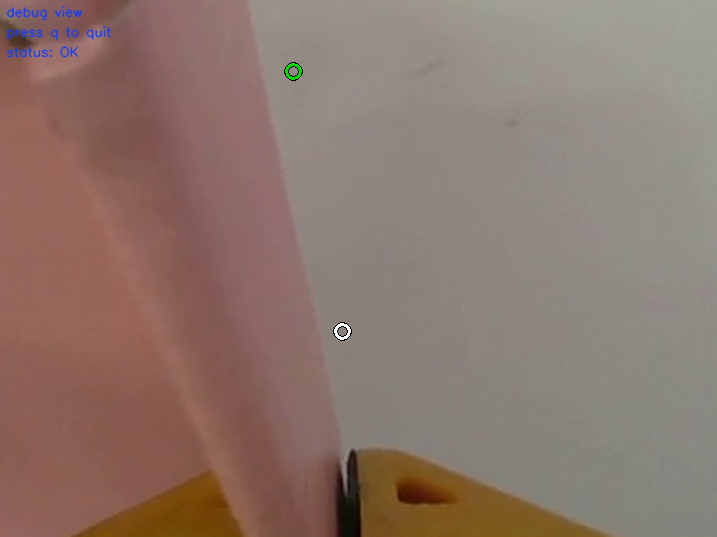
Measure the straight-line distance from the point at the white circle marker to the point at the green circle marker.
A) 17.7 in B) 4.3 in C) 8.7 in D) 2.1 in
B) 4.3 in
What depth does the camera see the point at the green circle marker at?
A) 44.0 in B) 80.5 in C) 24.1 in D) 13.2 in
D) 13.2 in
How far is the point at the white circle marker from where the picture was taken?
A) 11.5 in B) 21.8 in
A) 11.5 in
